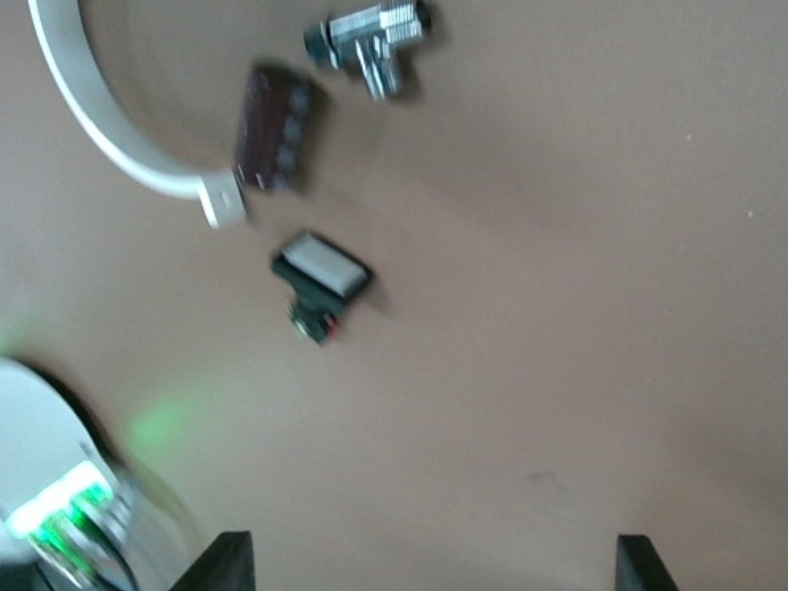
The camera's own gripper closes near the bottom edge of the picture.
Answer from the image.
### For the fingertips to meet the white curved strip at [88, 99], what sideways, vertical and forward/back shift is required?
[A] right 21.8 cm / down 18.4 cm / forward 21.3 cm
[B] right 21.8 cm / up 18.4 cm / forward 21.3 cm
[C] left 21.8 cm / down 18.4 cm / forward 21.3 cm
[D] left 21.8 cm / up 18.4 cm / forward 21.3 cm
[D] left 21.8 cm / up 18.4 cm / forward 21.3 cm

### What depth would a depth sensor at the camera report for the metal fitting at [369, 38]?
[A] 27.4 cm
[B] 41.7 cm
[A] 27.4 cm

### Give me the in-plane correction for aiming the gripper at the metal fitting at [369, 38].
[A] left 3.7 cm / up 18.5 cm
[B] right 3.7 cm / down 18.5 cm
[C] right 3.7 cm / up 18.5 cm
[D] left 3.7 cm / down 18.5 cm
[A] left 3.7 cm / up 18.5 cm

